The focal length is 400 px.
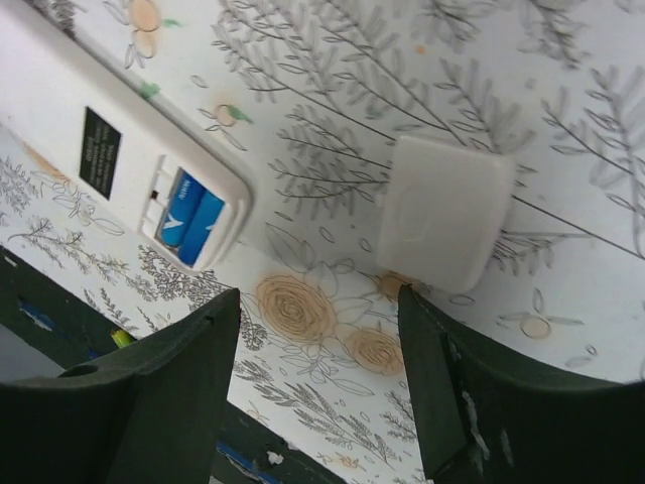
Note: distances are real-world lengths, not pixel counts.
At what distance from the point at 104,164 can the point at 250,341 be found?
10.9cm

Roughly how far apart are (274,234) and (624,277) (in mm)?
119

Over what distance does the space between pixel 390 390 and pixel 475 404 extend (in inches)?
4.50

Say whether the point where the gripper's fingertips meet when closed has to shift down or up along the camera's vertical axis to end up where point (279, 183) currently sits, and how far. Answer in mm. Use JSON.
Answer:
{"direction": "up", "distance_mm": 43}

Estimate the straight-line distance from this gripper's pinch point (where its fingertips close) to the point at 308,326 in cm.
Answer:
3.8

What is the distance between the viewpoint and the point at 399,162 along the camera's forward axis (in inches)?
4.94

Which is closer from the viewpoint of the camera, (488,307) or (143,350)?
(143,350)

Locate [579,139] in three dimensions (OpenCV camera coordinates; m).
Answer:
(0.067, -0.028, 0.102)

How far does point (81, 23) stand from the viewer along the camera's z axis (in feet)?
0.49

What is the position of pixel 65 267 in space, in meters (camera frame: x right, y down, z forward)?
(-0.165, 0.014, 0.251)

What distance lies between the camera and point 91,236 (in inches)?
8.66

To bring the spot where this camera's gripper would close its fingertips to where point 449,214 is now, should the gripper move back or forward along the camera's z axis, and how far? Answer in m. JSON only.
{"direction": "back", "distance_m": 0.022}

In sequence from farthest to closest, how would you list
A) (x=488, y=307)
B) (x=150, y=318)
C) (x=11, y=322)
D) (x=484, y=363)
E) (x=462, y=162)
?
(x=11, y=322), (x=150, y=318), (x=488, y=307), (x=462, y=162), (x=484, y=363)

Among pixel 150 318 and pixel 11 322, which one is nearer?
pixel 150 318

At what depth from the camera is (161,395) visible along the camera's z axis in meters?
0.08

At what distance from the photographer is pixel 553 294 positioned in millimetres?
126

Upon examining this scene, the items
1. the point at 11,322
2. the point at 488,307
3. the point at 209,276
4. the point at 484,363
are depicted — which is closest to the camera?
the point at 484,363

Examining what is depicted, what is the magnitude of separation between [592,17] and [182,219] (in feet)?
0.47

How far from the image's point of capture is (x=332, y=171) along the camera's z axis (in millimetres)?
137

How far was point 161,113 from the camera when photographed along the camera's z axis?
0.506 ft

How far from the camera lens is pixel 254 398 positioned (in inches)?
9.29

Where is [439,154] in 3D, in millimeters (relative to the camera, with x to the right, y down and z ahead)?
(35, -28, 119)

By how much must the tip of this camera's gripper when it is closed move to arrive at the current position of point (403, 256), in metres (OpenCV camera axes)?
(0.030, -0.015, -0.007)

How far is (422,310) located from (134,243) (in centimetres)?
15.7

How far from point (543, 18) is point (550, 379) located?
8.2 centimetres

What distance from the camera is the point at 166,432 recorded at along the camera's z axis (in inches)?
3.11

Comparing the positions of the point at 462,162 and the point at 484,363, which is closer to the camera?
the point at 484,363
